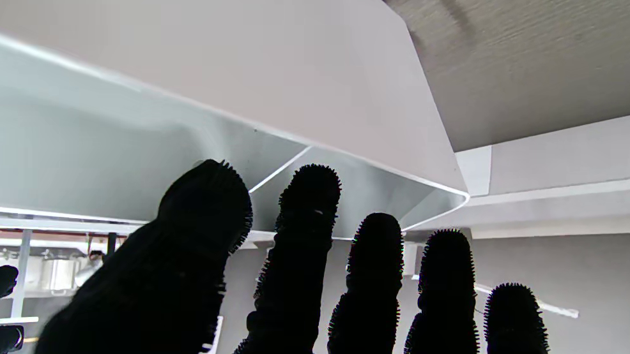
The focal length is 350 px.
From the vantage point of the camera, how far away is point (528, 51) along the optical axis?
212 mm

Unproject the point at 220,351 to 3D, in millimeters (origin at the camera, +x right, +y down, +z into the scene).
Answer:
(-169, 314, 614)

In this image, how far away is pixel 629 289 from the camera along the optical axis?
0.244m

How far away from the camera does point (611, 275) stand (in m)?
0.255

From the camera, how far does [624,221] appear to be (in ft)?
0.862

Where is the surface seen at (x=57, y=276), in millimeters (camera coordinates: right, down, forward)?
(-1790, 698, 2472)

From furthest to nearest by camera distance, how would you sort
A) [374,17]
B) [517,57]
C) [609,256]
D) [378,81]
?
[609,256] → [517,57] → [374,17] → [378,81]

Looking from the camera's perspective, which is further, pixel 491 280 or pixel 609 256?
pixel 491 280

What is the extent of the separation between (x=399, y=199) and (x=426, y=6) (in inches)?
4.05

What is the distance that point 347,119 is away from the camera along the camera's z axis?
0.289 feet

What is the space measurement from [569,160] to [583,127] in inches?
1.29

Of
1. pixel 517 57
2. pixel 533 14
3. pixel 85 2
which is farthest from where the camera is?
pixel 517 57

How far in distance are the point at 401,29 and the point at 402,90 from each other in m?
0.050

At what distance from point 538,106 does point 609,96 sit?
4.8 centimetres

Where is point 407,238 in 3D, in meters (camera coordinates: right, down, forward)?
(0.112, 0.075, 0.412)

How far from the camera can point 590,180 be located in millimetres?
292

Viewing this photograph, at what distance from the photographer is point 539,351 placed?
3.95 inches

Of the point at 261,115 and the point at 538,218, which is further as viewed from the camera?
the point at 538,218

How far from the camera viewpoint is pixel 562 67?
224mm

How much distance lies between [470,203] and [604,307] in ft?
0.495

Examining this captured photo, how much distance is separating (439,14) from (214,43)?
0.159 metres

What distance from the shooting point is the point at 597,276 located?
0.859 feet

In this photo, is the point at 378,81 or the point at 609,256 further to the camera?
the point at 609,256
